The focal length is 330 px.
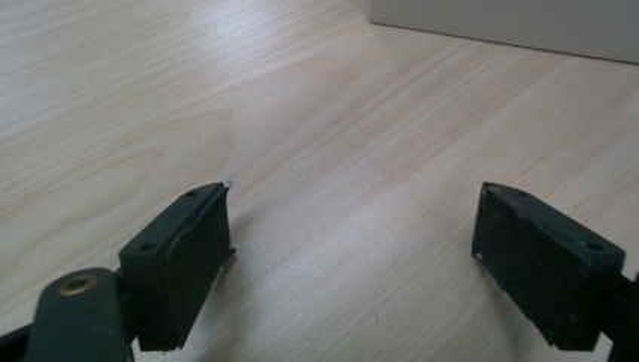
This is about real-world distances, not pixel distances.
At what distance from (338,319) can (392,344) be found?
16 millimetres

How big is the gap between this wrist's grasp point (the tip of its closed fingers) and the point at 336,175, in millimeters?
10

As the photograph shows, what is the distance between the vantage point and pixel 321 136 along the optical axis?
12.5cm

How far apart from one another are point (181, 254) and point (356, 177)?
0.067 meters

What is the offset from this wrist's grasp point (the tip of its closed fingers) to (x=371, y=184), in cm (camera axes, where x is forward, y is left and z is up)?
(0.3, -0.8, 0.5)

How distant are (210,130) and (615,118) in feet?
0.528

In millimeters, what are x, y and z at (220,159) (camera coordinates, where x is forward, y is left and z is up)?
(120, 36, 8)

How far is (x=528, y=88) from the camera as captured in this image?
137 mm

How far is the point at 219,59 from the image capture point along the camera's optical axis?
146mm

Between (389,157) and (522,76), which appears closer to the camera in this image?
(389,157)

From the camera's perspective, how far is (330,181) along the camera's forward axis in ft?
0.380

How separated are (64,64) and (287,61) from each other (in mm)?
99

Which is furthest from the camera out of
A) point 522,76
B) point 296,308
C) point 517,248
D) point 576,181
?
point 522,76

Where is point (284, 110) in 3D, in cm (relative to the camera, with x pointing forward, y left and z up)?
(13.1, 1.4, 2.8)

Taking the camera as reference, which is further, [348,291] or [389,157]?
[389,157]

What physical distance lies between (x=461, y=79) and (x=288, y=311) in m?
0.117

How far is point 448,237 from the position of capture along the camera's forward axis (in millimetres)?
106

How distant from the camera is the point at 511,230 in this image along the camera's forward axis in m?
0.073

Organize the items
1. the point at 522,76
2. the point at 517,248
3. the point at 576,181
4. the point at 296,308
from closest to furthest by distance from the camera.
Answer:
the point at 517,248 < the point at 296,308 < the point at 576,181 < the point at 522,76

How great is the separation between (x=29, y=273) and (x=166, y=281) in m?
0.072

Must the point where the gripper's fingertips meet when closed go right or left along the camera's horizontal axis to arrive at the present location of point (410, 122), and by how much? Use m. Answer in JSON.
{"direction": "right", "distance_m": 0.026}

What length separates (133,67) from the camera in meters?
0.144

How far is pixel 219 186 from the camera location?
90 mm

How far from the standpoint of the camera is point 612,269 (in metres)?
0.056

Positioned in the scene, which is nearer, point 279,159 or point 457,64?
point 279,159

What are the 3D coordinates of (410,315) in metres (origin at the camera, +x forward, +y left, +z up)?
(0.094, -0.027, -0.039)

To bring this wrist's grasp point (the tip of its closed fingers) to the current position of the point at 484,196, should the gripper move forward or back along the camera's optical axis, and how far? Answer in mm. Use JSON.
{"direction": "back", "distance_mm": 31}
